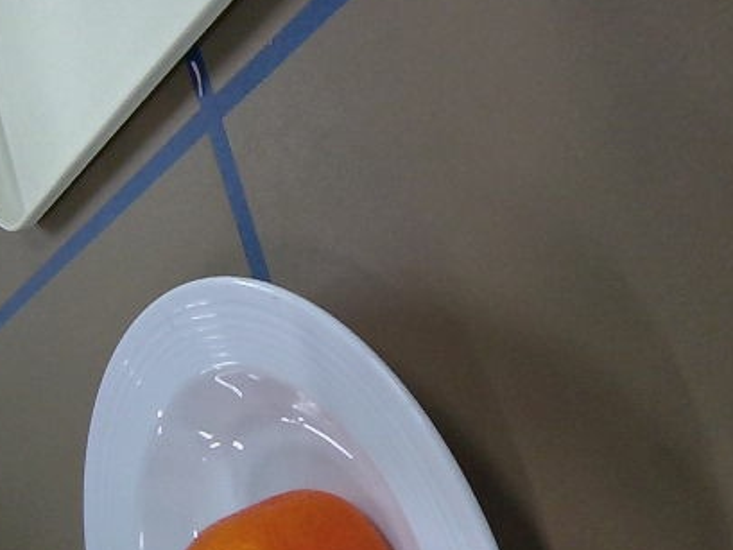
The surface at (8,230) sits 428 mm from the camera.
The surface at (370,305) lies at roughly 266 mm from the camera.
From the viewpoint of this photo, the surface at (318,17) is 270 mm away.
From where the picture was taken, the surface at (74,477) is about 434 mm away.
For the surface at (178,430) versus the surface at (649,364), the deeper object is the surface at (178,430).
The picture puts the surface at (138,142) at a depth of 358 mm.
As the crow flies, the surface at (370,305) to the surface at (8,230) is 248 mm.
